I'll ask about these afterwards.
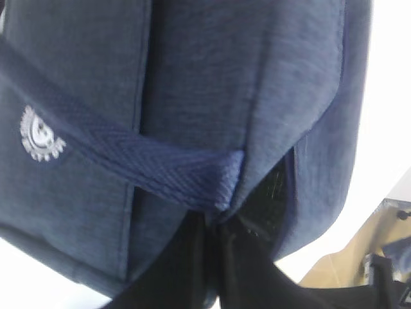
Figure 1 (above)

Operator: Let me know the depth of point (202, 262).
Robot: Close to 8.3cm.
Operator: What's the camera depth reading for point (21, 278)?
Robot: I'd estimate 23.0cm.
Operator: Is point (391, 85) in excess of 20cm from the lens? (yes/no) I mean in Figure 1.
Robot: yes
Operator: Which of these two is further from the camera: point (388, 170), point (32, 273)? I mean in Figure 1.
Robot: Point (388, 170) is more distant.
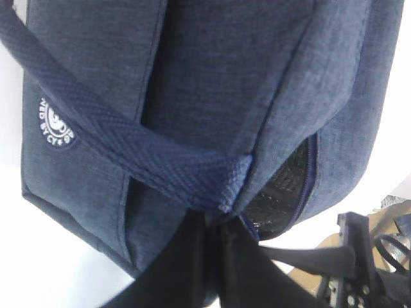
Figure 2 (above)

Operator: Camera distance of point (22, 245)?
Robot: Estimated at 24.7cm.
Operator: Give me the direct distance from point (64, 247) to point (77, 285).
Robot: Approximately 3.6cm.
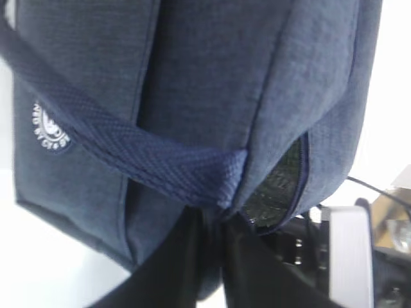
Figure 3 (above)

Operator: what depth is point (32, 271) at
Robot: Depth: 25.0cm.
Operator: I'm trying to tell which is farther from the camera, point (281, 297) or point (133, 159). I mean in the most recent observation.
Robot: That's point (133, 159).
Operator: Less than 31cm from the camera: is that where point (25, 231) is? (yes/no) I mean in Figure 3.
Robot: yes
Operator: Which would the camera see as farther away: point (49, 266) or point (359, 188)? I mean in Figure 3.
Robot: Point (359, 188), I'd say.
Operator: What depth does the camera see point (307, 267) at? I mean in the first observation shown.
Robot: Around 41.0cm.
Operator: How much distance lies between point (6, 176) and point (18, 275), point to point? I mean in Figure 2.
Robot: Roughly 7.9cm.
